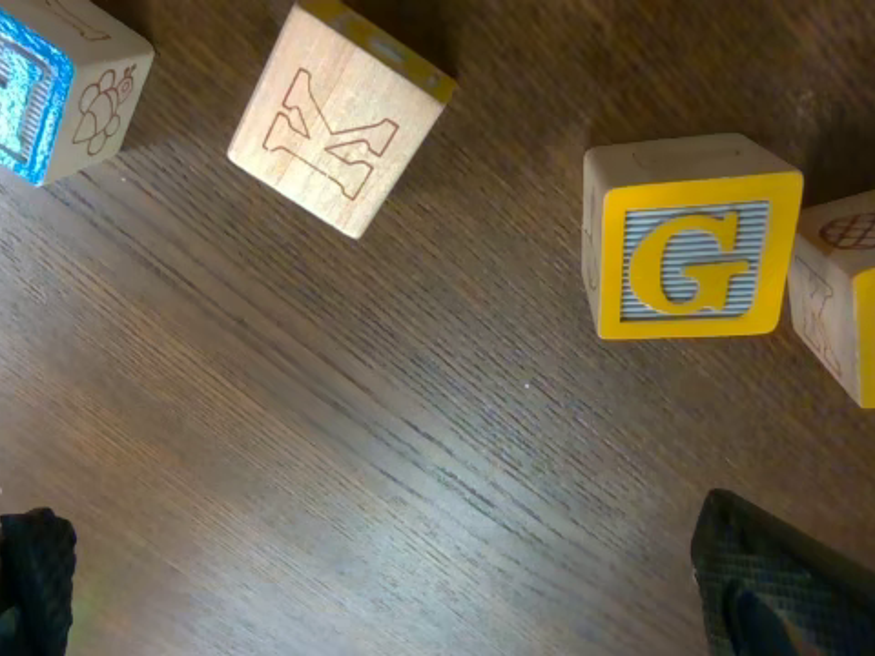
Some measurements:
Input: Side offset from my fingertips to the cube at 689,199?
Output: 5.6cm right to line up with the cube at 689,199.
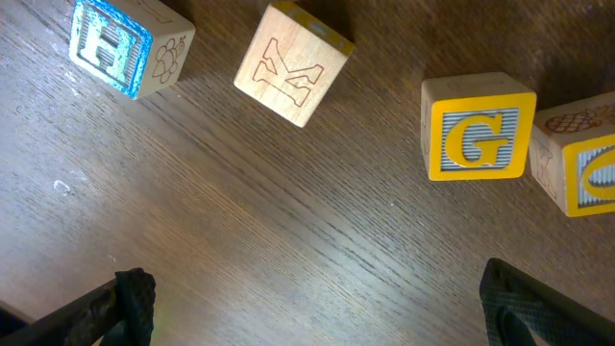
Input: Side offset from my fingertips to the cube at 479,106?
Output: 5.6cm right to line up with the cube at 479,106.
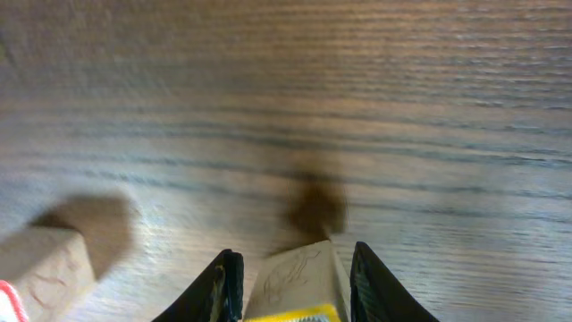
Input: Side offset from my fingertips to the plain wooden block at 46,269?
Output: 8.9cm left to line up with the plain wooden block at 46,269.
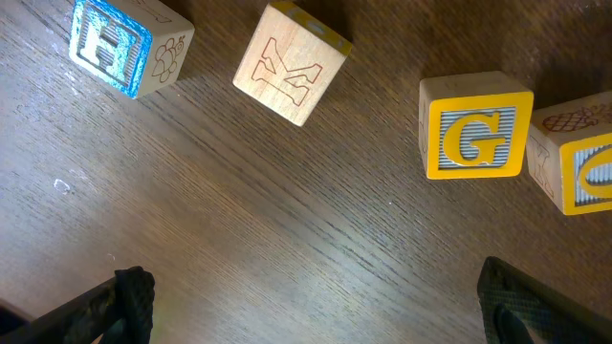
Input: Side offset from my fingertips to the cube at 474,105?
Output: 5.6cm right to line up with the cube at 474,105.
